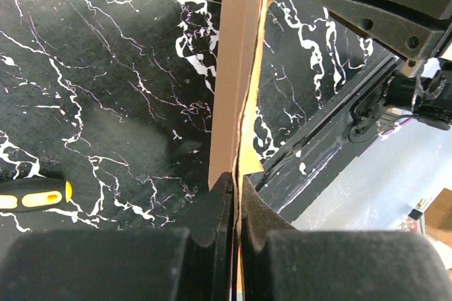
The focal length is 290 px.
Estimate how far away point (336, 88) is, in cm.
45.2
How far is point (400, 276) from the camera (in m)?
0.030
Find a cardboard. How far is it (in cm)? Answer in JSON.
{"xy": [449, 220], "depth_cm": 190.6}
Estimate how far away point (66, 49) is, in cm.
24.5
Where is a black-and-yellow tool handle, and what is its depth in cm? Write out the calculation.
Position in the image: (26, 195)
Edges: (16, 180), (20, 211)
Size in pixels = √((20 - 16)² + (211 - 180)²) = 31 px
Actual size ≈ 2.7 cm
Distance from the camera = focal length × actual size / size in pixels = 290 × 2.7 / 31 = 25.3 cm
